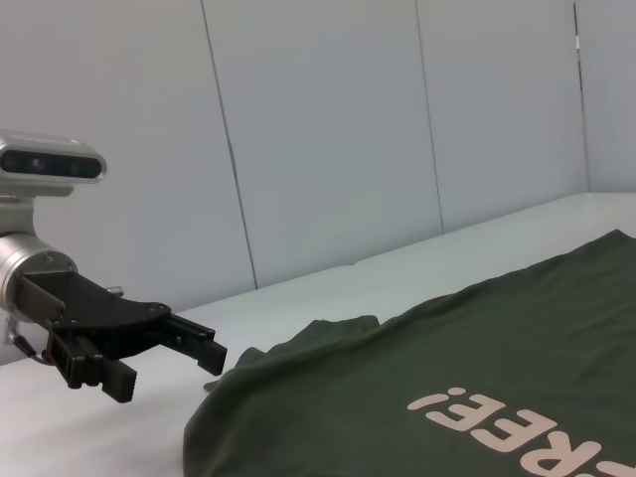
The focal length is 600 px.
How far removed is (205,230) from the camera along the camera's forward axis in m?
0.937

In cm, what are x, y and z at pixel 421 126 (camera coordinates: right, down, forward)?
(18.2, -21.0, 112.0)

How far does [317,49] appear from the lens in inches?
39.58

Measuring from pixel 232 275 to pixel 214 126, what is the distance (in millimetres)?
235

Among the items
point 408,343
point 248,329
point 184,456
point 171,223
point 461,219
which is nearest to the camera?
point 184,456

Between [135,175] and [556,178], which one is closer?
[135,175]

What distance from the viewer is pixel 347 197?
1.056 m

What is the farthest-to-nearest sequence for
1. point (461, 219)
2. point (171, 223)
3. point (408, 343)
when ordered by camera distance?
point (461, 219), point (171, 223), point (408, 343)

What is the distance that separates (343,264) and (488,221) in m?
0.332

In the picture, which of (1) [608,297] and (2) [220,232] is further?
(2) [220,232]

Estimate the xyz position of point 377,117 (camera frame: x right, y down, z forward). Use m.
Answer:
(0.094, -0.217, 1.072)

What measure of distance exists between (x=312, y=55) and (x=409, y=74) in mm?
198

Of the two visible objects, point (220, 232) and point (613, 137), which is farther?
point (613, 137)

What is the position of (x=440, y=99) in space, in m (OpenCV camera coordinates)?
(0.219, -0.263, 1.135)

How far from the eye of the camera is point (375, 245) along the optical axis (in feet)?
3.578

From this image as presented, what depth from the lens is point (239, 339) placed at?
72.7 centimetres

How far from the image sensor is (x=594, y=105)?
1265 mm

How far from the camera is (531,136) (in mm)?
1247

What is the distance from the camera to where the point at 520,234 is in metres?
1.031

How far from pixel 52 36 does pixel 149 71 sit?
0.132m

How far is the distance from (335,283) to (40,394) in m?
0.425

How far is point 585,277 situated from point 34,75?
2.466 ft

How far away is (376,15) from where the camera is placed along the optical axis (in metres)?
1.054
